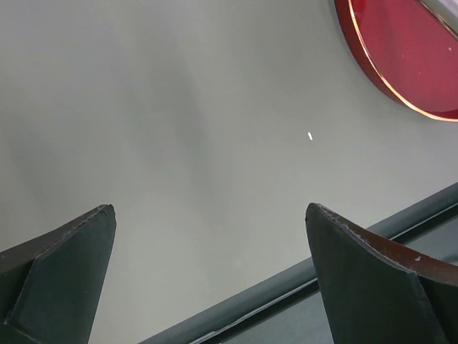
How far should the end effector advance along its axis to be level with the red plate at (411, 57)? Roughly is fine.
Around 22 centimeters.

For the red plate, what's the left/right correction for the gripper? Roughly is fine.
20 centimeters right.

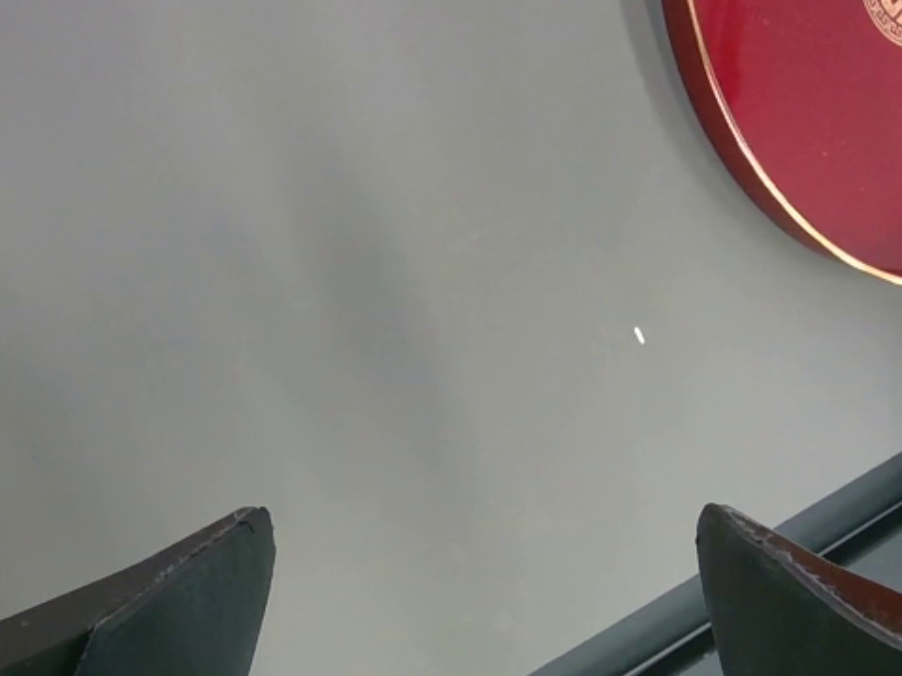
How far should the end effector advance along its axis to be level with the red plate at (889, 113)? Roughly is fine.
Around 27 centimeters.

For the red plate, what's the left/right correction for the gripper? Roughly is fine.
20 centimeters right.

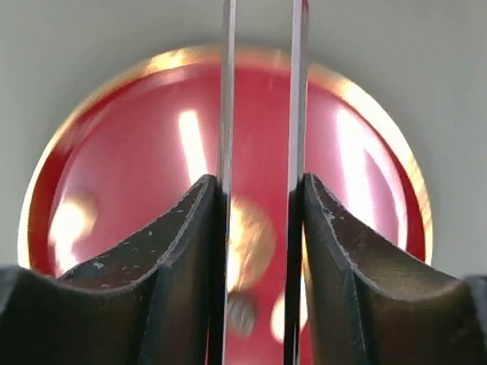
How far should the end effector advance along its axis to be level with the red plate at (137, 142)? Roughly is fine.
Around 13 centimeters.

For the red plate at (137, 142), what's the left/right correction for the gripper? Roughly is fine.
10 centimeters left.

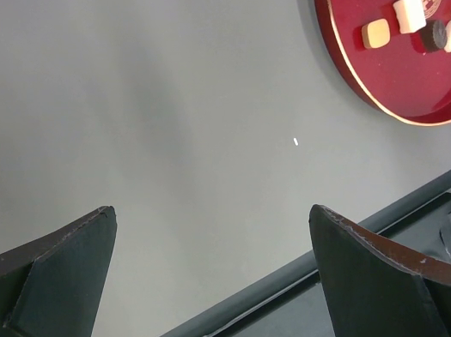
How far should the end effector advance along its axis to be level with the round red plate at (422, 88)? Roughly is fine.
Around 24 centimeters.

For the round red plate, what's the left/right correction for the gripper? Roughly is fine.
24 centimeters right.

